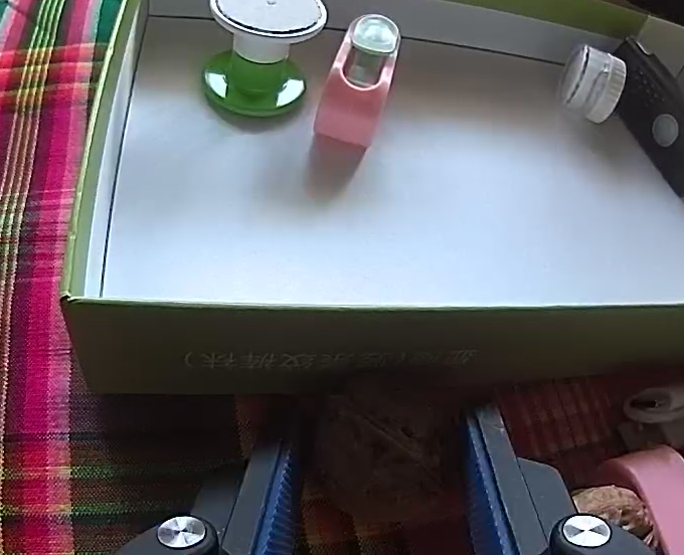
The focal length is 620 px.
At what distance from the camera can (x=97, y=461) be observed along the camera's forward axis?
118 mm

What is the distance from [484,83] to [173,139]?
0.386 feet

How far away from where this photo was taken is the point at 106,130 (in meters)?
0.136

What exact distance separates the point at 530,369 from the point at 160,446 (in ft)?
0.282

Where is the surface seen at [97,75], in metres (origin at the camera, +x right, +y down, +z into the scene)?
(-0.080, -0.064, 0.182)

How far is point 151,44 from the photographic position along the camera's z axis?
0.634 feet

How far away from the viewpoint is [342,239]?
0.533 feet

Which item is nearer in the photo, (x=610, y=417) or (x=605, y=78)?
(x=610, y=417)

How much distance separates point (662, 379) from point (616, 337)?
4.0 centimetres

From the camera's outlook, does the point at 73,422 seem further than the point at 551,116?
No

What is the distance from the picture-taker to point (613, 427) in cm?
14.7

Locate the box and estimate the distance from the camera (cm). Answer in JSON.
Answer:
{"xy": [439, 347], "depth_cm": 12.3}

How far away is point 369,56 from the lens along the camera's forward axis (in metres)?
0.178

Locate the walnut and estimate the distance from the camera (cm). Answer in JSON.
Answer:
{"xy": [379, 453], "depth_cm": 10.9}

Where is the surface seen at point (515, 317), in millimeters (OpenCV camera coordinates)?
(34, 8, 118)

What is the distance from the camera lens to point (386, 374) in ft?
0.419

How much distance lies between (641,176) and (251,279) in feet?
0.499

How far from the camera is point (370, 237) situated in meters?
0.165

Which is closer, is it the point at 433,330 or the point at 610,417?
the point at 433,330
